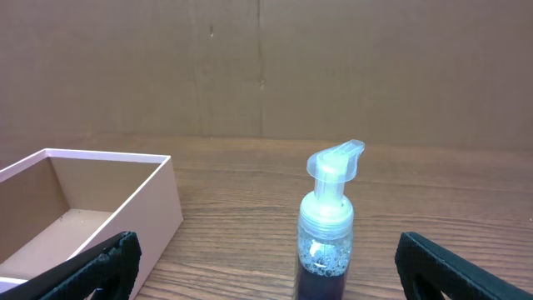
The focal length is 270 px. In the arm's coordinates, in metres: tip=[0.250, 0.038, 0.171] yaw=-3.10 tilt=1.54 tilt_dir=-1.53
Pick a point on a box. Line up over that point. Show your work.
Box: at (80, 196)
Spot straight below the gripper: below the picture
Gap right in the picture ≈ -0.276 m
Gap up in the picture ≈ 0.251 m
Picture right, in the arm's axes = (cos(yaw), sin(yaw)) = (cos(-3.10), sin(-3.10)) = (-0.999, -0.042)
Picture up, in the arm's axes = (-sin(yaw), cos(yaw)) = (0.042, -0.999)
Move = gap right * picture right + gap up * picture up = -0.276 * (-0.999, -0.042) + 0.251 * (0.042, -0.999) = (0.286, -0.239) m
Target = tip + move = (0.250, 0.038) + (0.286, -0.239) = (0.536, -0.201) m
Distance to move = sqrt(0.286^2 + (-0.239)^2) = 0.373 m
Lined up already (within 0.02 m)? 0.373 >= 0.02, so no
